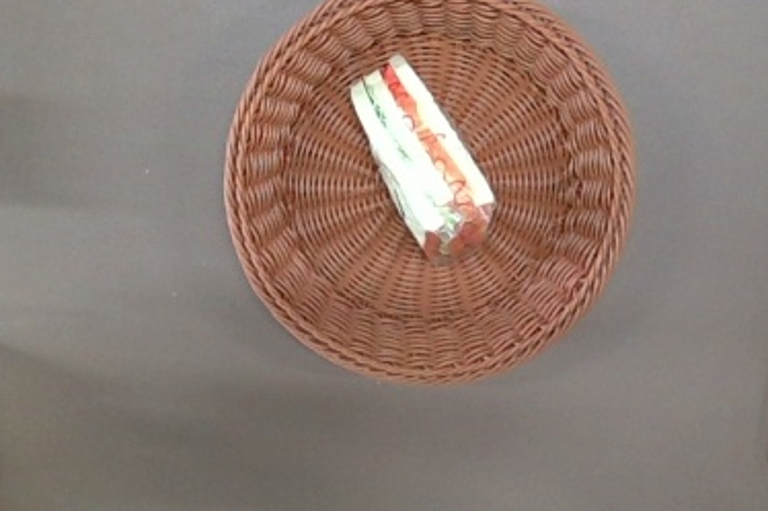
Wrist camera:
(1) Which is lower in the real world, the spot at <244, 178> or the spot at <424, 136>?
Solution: the spot at <244, 178>
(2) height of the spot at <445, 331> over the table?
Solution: ~0.025 meters
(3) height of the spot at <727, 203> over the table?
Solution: ~0.000 meters
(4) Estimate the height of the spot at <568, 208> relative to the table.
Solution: ~0.018 meters
